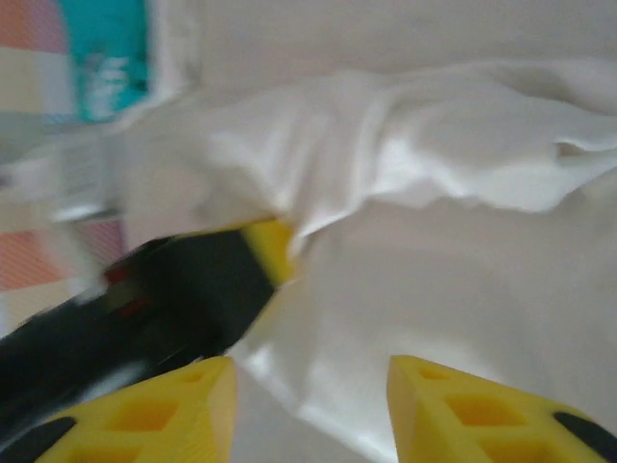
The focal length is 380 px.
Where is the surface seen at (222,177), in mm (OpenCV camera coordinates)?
(-69, -47, 321)

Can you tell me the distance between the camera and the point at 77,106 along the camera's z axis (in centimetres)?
48.6

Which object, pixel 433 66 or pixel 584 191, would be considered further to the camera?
pixel 433 66

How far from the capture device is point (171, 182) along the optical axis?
41.0cm

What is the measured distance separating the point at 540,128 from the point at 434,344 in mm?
106

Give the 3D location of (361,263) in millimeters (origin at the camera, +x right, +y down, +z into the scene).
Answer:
(32, 17, 213)

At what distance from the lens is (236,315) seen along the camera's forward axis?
7.11 inches

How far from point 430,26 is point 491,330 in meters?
0.133

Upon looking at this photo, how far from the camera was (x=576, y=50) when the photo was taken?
0.408 ft

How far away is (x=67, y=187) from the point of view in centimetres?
16.4

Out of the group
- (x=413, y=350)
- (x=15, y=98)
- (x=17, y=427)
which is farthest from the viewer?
(x=15, y=98)

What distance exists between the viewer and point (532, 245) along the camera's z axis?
0.469 ft

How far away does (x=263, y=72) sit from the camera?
25.6 cm

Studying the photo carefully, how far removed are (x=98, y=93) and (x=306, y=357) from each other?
34.1cm

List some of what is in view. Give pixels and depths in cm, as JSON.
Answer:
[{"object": "white t-shirt", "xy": [434, 164], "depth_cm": 15.6}]

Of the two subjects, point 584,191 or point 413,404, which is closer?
point 413,404

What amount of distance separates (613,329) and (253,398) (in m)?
0.283

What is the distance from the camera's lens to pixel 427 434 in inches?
2.54
